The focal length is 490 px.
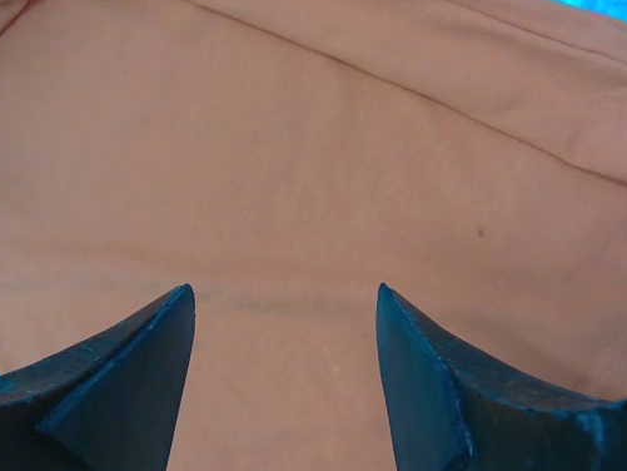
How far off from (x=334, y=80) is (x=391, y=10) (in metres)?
0.042

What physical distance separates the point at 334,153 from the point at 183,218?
0.093 m

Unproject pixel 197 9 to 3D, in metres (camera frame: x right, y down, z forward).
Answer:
(-0.065, -0.126, 0.272)

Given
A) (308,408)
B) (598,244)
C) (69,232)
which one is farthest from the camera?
(69,232)

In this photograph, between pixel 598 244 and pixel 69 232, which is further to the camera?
pixel 69 232

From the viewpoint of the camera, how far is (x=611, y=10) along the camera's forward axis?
214 mm

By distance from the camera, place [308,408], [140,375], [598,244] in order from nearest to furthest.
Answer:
[140,375] → [598,244] → [308,408]

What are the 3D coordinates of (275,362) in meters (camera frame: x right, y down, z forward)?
(-0.020, 0.067, 0.258)

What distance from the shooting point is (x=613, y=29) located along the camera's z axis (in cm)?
21.3

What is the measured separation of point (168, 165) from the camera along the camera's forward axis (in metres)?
0.276

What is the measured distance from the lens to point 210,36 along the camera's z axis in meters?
0.269

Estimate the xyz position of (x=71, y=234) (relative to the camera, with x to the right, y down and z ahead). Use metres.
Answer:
(-0.148, 0.000, 0.296)

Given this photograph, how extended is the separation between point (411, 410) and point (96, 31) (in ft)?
0.949

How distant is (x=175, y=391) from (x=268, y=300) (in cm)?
13.3

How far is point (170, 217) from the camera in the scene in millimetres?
276

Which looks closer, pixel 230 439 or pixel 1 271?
pixel 230 439

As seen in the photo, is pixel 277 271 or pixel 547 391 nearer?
pixel 547 391

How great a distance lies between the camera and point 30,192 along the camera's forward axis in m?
0.305

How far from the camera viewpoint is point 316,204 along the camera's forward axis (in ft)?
0.823

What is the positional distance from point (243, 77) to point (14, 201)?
0.173m

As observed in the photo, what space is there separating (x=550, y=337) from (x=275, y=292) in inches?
5.16

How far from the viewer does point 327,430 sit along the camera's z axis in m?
0.250

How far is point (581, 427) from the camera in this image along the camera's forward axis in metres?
0.043
